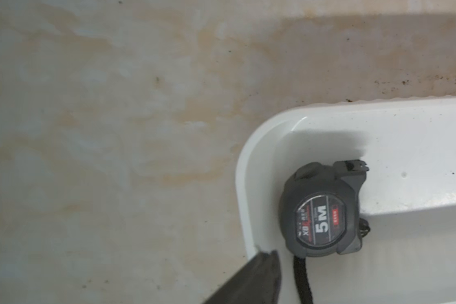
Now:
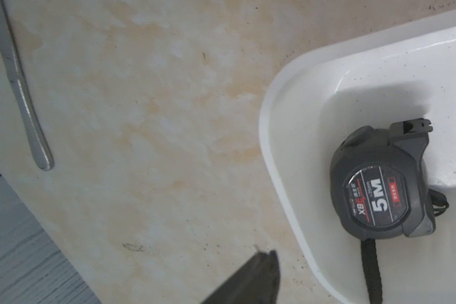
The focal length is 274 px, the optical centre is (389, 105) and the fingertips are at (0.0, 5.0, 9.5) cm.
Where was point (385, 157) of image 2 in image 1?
[332, 189]
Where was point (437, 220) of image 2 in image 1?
[363, 240]
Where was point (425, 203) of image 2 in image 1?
[357, 226]
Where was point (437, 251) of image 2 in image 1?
[357, 266]
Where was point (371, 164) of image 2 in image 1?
[321, 193]
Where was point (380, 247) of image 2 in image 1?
[309, 266]
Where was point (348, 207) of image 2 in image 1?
[294, 229]
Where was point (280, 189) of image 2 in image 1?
[244, 211]
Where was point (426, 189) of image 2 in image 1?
[358, 216]
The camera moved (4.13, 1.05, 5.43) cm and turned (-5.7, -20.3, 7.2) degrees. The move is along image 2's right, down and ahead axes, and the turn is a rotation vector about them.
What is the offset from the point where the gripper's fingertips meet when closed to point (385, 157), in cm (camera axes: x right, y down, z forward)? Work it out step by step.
In image 1: (332, 189)
Lens distortion: small
With the camera's turn undone = (332, 189) rotated by (5.7, 20.3, -7.2) degrees = (439, 160)
Parallax in x = 439 - 385 = 54 px
Pixels from centre = 439 - 389 = 50 px
Depth = (focal length * move right - pixels from centre * move ahead) / parallax = (274 * 4.13 - 50 * 5.43) / 54 = (1131.62 - 271.5) / 54 = 860.12 / 54 = 15.9 cm
Right of the camera ~ -0.2 cm
Down from the camera ~ 2.8 cm
From the fingertips = (right, down, depth) - fingertips = (-0.2, 2.8, 15.9) - (0.0, 5.0, 9.5) = (-0.2, -2.2, 6.4) cm
If I closed now, would that point be between the fingertips? no
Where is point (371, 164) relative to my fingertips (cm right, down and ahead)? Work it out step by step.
In image 1: (321, 193)
Lens distortion: small
With the camera's turn undone = (321, 193) rotated by (5.7, 20.3, -7.2) degrees = (429, 164)
Parallax in x = 429 - 371 = 58 px
Pixels from centre = 429 - 389 = 40 px
Depth = (focal length * move right - pixels from centre * move ahead) / parallax = (274 * 4.13 - 40 * 5.43) / 58 = (1131.62 - 217.2) / 58 = 914.42 / 58 = 15.8 cm
Right of the camera ~ -1.0 cm
Down from the camera ~ 3.1 cm
From the fingertips = (right, down, depth) - fingertips = (-1.0, 3.1, 15.8) - (0.0, 5.0, 9.5) = (-1.0, -1.9, 6.3) cm
If I closed now, would that point be between the fingertips? no
